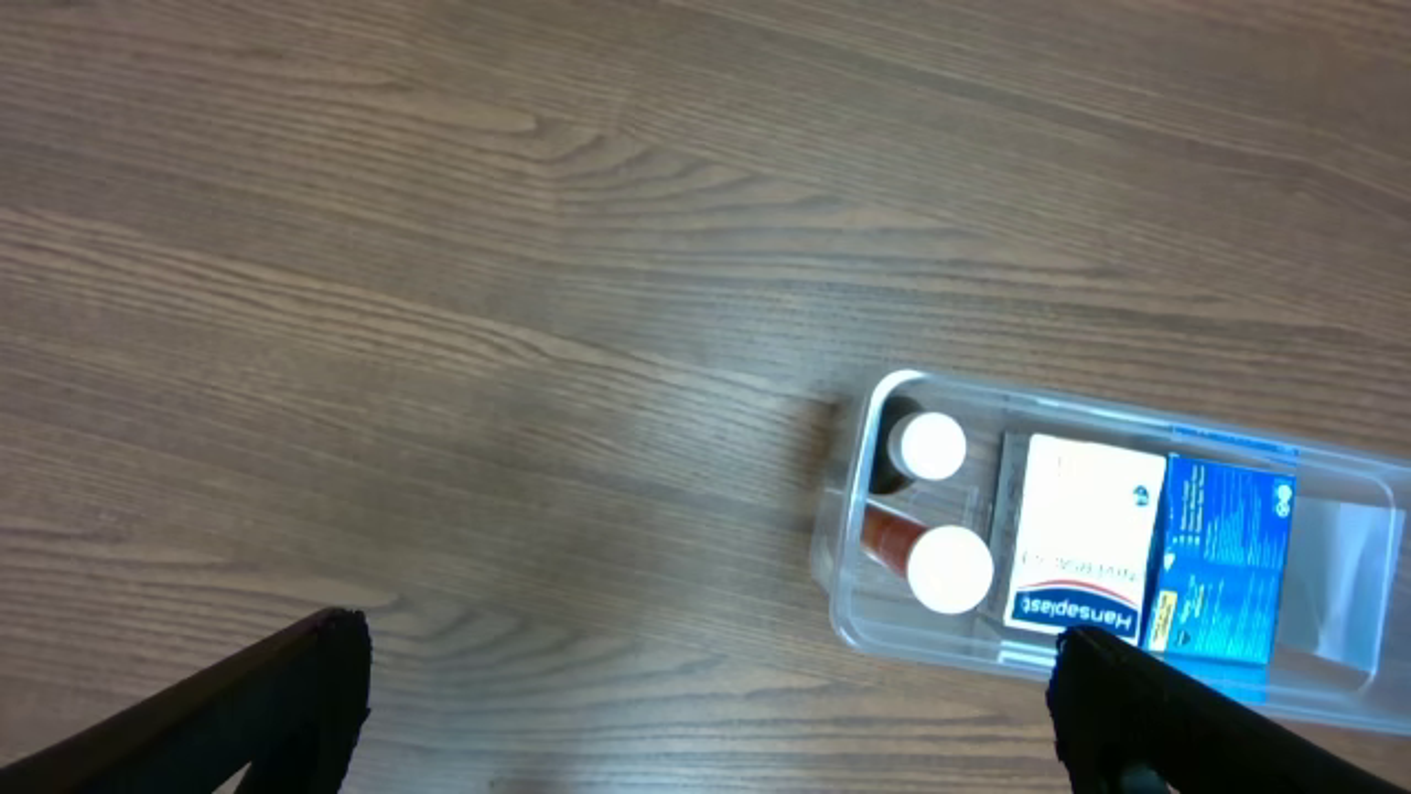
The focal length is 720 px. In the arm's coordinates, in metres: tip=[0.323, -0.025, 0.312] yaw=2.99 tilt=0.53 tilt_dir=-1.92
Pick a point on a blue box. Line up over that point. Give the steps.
Blue box: pixel (1222, 548)
Going straight down, the gripper lands at: (641, 489)
Gap right in the picture: about 0.326 m
Gap up in the picture: about -0.030 m
Picture right, in the arm's axes = (cos(yaw), sin(yaw)) = (cos(2.99), sin(2.99)) = (-0.989, 0.151)
Picture up, in the arm's axes = (-sin(yaw), cos(yaw)) = (-0.151, -0.989)
Move = gap right * picture right + gap up * picture up = 0.326 * (-0.989, 0.151) + (-0.030) * (-0.151, -0.989) = (-0.318, 0.079) m
Target = tip + move = (0.323, -0.025) + (-0.318, 0.079) = (0.005, 0.054) m
Length of the move = sqrt((-0.318)^2 + 0.079^2) = 0.328 m
Lined up before the move (within 0.02 m)? 0.328 >= 0.02, so no
